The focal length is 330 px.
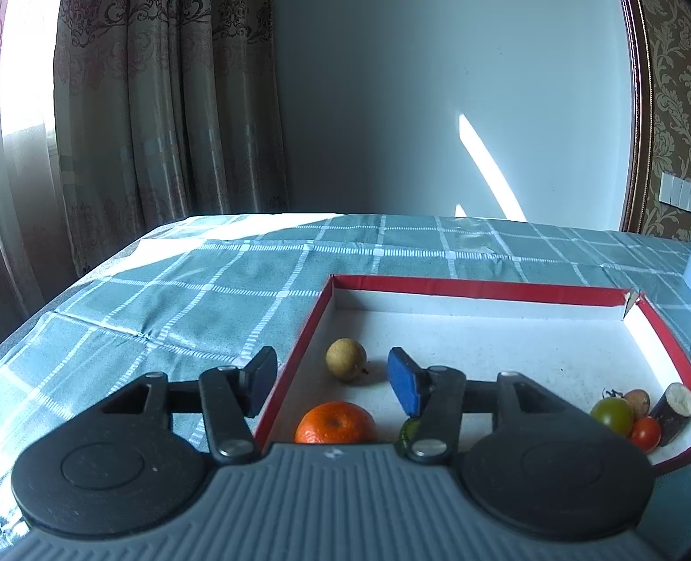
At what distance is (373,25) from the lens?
0.853m

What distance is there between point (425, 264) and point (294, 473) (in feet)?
1.152

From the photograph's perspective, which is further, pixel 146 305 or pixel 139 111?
pixel 139 111

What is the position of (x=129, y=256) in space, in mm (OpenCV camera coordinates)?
(-338, -36, 437)

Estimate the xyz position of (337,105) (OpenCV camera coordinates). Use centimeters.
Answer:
(-2.4, -61.2, 103.7)

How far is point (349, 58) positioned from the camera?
941 millimetres

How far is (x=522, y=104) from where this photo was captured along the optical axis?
2.589 ft

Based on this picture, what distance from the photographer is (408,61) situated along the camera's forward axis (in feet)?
2.875

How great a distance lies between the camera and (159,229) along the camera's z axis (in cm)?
55.1

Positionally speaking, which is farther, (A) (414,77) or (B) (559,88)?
(A) (414,77)

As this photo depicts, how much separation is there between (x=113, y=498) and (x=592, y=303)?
35.9 centimetres

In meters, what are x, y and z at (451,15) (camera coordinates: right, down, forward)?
(0.343, -0.825, 0.743)

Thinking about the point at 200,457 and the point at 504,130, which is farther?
the point at 504,130

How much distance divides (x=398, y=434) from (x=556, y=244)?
42.0cm

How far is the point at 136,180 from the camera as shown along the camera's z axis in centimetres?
68.6

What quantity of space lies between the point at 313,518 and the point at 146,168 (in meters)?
0.859

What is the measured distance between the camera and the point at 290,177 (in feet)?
4.049

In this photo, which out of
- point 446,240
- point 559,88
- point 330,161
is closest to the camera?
point 446,240

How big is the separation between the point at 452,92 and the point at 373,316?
0.901 metres

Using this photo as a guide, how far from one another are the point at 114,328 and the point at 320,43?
1.125 metres

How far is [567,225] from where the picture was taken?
88.1 centimetres

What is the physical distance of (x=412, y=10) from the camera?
2.558 ft

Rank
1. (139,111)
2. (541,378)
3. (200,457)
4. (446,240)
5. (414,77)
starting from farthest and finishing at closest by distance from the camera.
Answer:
(414,77), (139,111), (446,240), (541,378), (200,457)
